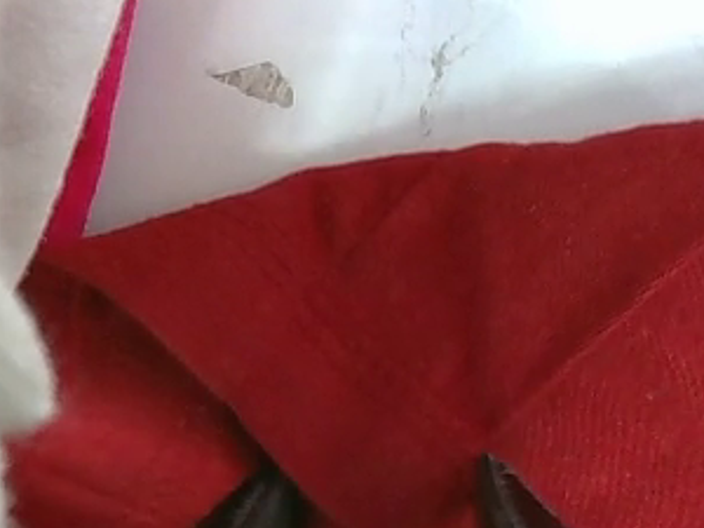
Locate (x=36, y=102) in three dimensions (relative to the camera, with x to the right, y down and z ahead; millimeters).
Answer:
(-29, -15, 87)

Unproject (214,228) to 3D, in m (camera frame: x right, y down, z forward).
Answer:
(-0.021, -0.005, 0.147)

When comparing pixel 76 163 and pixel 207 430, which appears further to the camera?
pixel 207 430

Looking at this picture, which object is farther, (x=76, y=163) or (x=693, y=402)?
(x=693, y=402)

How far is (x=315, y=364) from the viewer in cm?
15.3

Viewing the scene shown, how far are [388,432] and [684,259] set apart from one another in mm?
57

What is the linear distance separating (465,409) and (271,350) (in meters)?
0.035

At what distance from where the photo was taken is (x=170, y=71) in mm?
143

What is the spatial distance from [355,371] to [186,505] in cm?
3.8

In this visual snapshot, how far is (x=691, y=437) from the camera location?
0.155 meters

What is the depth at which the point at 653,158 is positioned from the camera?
146mm

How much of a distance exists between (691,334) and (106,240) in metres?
0.096

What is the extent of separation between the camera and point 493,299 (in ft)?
0.497

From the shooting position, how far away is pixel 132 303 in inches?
5.79

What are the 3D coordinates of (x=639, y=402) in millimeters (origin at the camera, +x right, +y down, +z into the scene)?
(49, 24, 154)

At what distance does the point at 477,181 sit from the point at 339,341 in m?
0.034

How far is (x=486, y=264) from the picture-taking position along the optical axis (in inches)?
5.93

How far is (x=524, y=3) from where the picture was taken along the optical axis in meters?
0.143

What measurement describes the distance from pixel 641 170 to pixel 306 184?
0.053 m

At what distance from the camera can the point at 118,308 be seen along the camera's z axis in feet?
0.495
